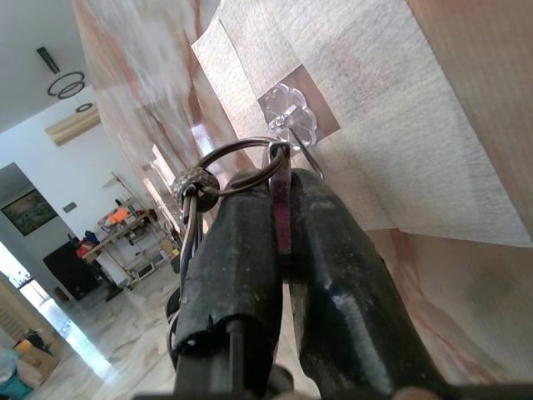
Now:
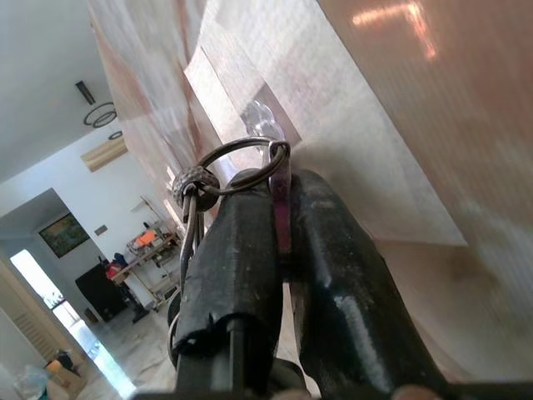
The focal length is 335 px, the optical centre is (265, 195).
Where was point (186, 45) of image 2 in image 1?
[199, 16]
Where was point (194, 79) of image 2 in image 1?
[204, 55]
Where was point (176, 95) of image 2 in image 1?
[175, 71]
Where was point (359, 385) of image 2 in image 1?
on the gripper
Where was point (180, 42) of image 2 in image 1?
[191, 12]
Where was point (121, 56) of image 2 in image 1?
[103, 23]
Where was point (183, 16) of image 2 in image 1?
out of view
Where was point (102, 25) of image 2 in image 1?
out of view
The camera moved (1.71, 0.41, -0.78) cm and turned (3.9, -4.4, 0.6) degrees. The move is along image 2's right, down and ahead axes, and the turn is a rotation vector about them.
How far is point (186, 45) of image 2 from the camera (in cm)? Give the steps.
In image 1: (199, 16)
Lens distortion: small
With the camera's turn undone = (199, 16) rotated by (-3.9, 4.4, -0.6) degrees = (225, 47)
Parallax in x = 225 - 186 = 39 px
Pixels from centre = 225 - 265 = -40 px
Depth = (focal length * move right - pixels from centre * move ahead) / parallax = (335 * 1.71 - (-40) * (-0.78)) / 39 = (572.85 - 31.2) / 39 = 541.65 / 39 = 13.9 cm
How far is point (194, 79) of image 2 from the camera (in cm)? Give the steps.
In image 1: (204, 55)
Lens distortion: small
With the camera's turn undone = (204, 55) rotated by (-3.9, 4.4, -0.6) degrees = (230, 83)
Parallax in x = 230 - 194 = 36 px
Pixels from centre = 230 - 265 = -35 px
Depth = (focal length * move right - pixels from centre * move ahead) / parallax = (335 * 1.71 - (-35) * (-0.78)) / 36 = (572.85 - 27.3) / 36 = 545.55 / 36 = 15.2 cm
